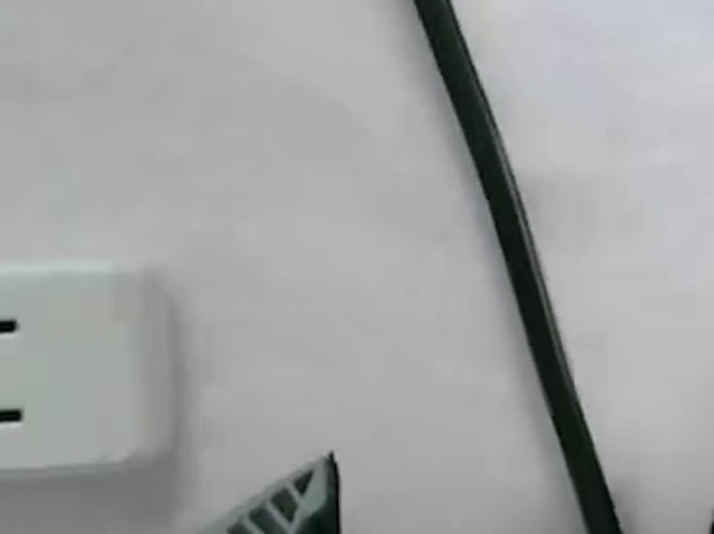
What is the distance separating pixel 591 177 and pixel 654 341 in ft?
0.089

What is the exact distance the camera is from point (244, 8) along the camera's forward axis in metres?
0.131

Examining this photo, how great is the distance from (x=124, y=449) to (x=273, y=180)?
0.152 feet

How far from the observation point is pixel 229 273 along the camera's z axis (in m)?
0.135

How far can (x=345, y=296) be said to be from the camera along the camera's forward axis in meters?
0.134

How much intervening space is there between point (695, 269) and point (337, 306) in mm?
55

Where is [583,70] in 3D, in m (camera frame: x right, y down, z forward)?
(0.034, -0.029, 0.132)

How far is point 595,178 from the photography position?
0.133 meters

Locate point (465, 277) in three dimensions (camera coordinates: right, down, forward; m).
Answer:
(0.017, 0.002, 0.134)

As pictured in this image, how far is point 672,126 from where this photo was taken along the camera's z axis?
0.132 m

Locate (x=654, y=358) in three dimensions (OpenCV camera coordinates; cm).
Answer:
(4.6, 1.4, 13.4)

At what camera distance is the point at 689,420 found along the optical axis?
0.443 feet

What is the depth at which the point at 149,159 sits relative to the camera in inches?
5.22

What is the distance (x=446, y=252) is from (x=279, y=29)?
0.134 feet

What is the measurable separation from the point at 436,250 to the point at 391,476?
0.036 m

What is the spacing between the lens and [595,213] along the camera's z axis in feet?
0.435

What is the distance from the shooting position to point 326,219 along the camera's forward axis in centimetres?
13.3

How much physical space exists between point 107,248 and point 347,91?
0.142ft
